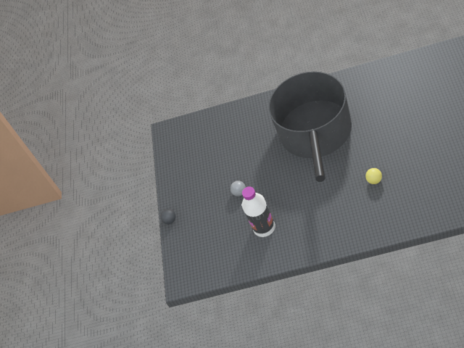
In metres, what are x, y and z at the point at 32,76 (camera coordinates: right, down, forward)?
(-0.962, -0.472, 4.029)

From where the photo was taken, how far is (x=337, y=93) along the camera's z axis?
2.19 meters

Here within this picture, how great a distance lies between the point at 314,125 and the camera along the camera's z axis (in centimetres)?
221.5

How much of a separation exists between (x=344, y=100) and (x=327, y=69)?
147.3 cm

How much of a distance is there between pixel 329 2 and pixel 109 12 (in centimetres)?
111.9

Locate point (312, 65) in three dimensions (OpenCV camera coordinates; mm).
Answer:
(347, -465, 3572)

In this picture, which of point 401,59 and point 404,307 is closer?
point 401,59

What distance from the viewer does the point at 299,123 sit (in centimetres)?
223.2

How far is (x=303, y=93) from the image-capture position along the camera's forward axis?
223.7cm

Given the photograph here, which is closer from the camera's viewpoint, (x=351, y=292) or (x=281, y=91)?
(x=281, y=91)

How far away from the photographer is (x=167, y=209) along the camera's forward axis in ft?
7.04

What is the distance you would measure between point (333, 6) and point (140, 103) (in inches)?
38.21

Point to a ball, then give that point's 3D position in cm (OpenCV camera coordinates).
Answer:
[237,188], at (1.4, 3.6, 212.0)

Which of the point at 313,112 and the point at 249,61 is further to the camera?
the point at 249,61

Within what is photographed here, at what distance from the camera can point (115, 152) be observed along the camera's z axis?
11.773 feet

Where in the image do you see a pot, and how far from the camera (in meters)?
(309,112), 2.246 meters

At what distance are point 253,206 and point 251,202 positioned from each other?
1.3 centimetres

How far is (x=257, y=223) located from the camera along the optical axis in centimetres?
200.9

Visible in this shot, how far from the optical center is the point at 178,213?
2.17 metres
